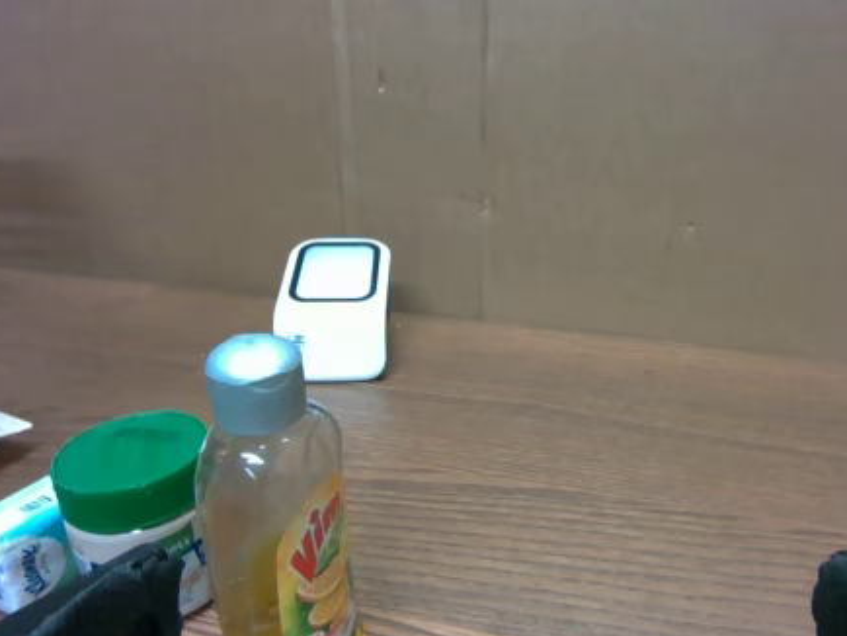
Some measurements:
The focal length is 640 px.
[request] How far ahead along the tool axis is the jar near [125, 465] from the TCP? Round it.
[reply] Approx. 16 cm.
[request] Are the gripper fingertips closer than 7.9 cm to the bottle near [270, 488]? (Y/N)
[reply] N.
[request] How far left or right of the fingertips is the jar near [125, 465]? Round it.
[reply] Left: 17 cm.
